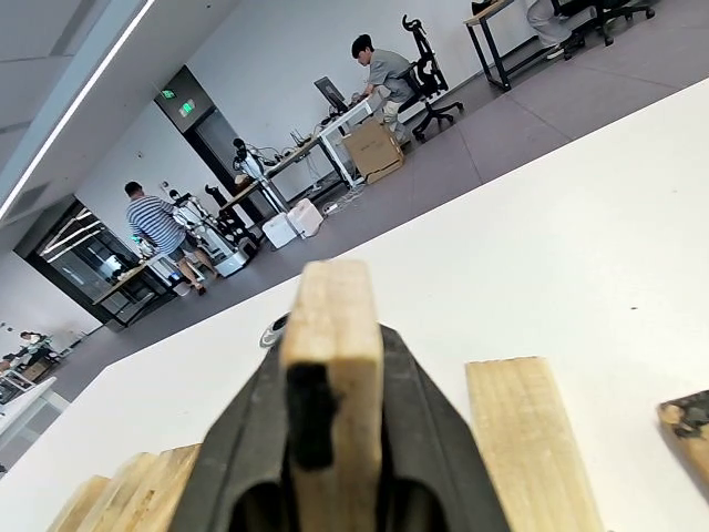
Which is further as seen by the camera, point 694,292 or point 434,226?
point 434,226

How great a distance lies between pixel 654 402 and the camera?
0.145 m

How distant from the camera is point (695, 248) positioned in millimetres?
187

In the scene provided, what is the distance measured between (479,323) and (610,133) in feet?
0.819

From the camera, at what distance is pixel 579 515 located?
0.121 metres

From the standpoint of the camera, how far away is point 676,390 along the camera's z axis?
143 mm

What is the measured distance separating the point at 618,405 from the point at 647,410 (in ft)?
0.033

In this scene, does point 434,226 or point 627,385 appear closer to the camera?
point 627,385

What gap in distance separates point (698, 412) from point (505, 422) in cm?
7.0

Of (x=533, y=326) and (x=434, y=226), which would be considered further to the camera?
(x=434, y=226)

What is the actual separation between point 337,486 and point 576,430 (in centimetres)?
14.2

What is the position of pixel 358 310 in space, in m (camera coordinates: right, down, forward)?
(0.002, 0.004, 0.066)

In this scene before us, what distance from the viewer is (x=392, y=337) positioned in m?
0.081

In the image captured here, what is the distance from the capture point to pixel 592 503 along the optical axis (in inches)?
4.90

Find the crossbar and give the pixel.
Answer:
(329, 333)

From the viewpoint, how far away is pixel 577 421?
155mm

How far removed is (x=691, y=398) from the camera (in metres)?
0.132

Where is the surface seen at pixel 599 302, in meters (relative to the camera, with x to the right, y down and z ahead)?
(0.146, 0.006, 0.196)
